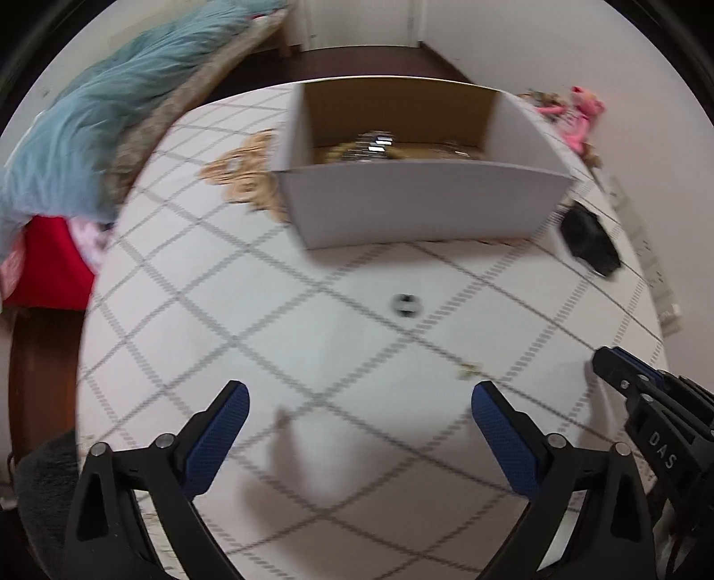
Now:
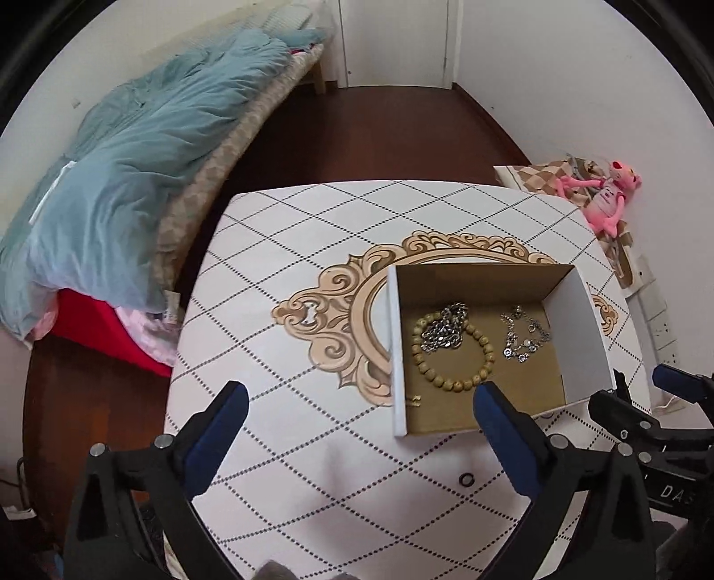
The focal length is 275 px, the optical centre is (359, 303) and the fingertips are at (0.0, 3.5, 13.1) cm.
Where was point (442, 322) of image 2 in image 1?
[364, 146]
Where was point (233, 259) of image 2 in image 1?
[174, 149]
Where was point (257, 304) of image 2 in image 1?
[187, 171]
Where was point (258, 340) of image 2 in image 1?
[181, 196]
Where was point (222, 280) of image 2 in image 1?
[161, 165]
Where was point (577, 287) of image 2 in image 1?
[507, 107]
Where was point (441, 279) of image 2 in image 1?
[358, 102]
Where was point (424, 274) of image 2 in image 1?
[337, 92]
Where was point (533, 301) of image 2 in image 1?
[469, 145]
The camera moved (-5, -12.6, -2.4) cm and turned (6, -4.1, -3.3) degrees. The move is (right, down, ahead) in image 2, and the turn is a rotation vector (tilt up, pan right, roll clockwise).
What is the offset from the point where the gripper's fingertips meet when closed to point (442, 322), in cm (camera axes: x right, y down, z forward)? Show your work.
In image 1: (364, 146)
Lens distortion: too large to triangulate
Depth by eye ≈ 24.3 cm
Right of the camera ≈ 7.7 cm
Down from the camera ≈ 1.7 cm
Offset = (right, down, depth) - fingertips = (7.7, 1.7, 24.3) - (0.0, 3.5, 13.1) = (7.7, -1.8, 11.2) cm
Between the fingers? no
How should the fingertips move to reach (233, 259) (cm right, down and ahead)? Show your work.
In image 1: (174, 149)
Lens distortion: too large to triangulate
Depth by eye ≈ 30.6 cm
Right of the camera ≈ -15.3 cm
Down from the camera ≈ -5.3 cm
Offset = (right, down, depth) - fingertips = (-15.3, -5.3, 30.6) - (0.0, 3.5, 13.1) = (-15.3, -8.8, 17.5) cm
Between the fingers? no
